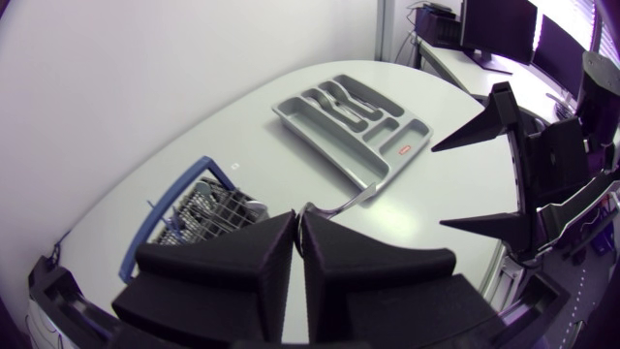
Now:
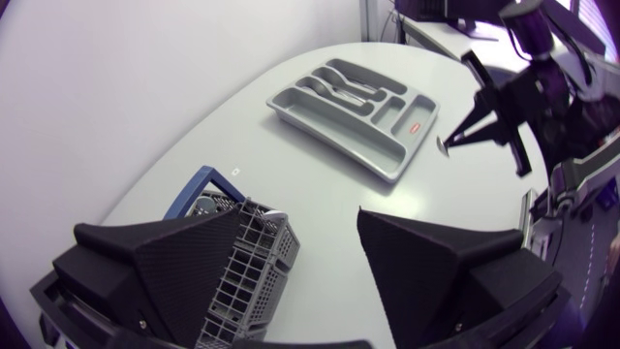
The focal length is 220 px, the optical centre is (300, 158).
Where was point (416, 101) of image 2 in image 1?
[410, 124]
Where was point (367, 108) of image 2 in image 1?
[363, 125]
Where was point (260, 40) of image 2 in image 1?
[276, 47]
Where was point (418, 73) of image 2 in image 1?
[420, 98]
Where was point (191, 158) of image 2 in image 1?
[194, 150]
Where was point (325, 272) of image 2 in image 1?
[296, 267]
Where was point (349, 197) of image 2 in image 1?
[331, 203]
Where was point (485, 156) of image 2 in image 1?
[470, 185]
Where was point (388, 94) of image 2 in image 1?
[385, 115]
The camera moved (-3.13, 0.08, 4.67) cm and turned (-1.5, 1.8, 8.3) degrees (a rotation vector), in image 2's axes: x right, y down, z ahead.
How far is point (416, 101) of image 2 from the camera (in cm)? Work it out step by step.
Same point in image 1: (410, 124)
Lens distortion: too large to triangulate
Depth by eye ≈ 49.9 cm
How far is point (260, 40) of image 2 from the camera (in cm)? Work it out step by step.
Same point in image 1: (276, 47)
Lens distortion: too large to triangulate
Depth by eye ≈ 68.3 cm
